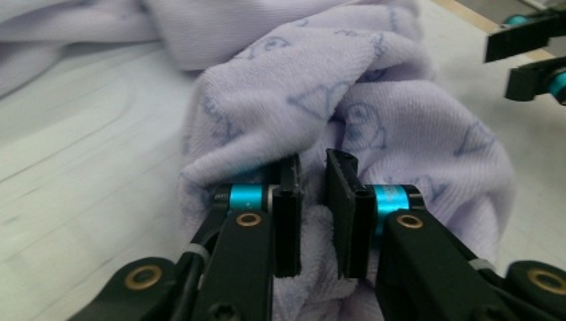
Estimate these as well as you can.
Tell me how far into the scene the towel near [374, 86] sits, measured from the camera.
A) 1.3 inches B) 0.7 inches C) 4.6 inches D) 2.4 inches
=> C
What's the camera depth reading for point [510, 226]?
A) 6.5 inches B) 23.0 inches C) 12.2 inches D) 3.5 inches
=> A
Is it point [84, 63] or point [481, 72] that's farther from the camera?
A) point [84, 63] B) point [481, 72]
=> B
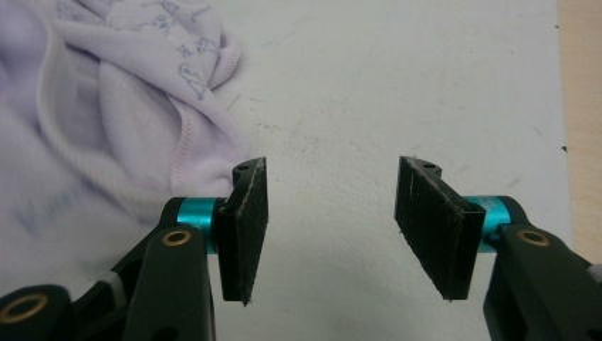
Tell me how far into the scene the white mat near [398, 78] sits, measured from the camera.
A) 11.7 inches B) 5.8 inches C) 16.8 inches D) 8.2 inches
=> D
What's the camera depth reading for point [368, 266]?
A) 5.2 inches B) 10.4 inches
=> A
Is it point [283, 46] or point [208, 219] that's farther from the camera?
A) point [283, 46] B) point [208, 219]
=> A
